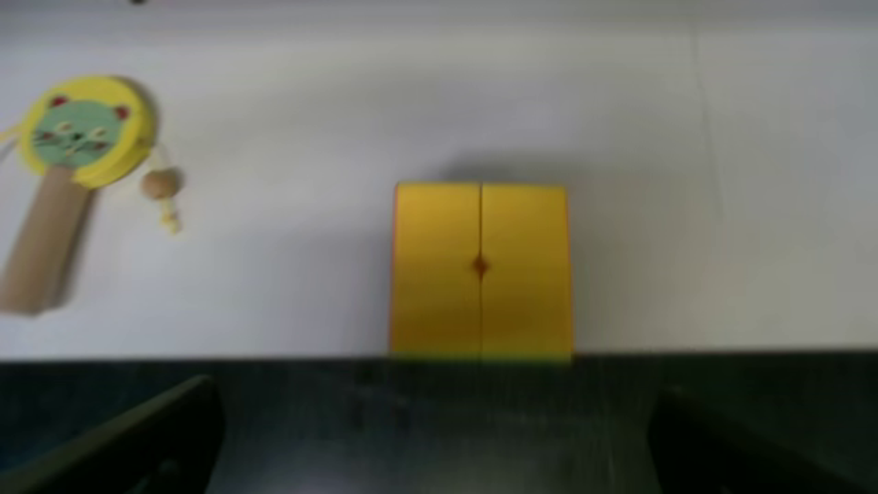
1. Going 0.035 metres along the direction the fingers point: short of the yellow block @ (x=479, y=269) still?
No
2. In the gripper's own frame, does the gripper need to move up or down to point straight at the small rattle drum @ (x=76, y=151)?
up
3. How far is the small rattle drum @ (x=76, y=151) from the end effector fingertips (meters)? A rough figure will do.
0.19
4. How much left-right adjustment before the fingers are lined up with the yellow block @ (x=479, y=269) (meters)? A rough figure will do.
0.01 to the right
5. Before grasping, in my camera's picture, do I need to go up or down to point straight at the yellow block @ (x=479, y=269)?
up
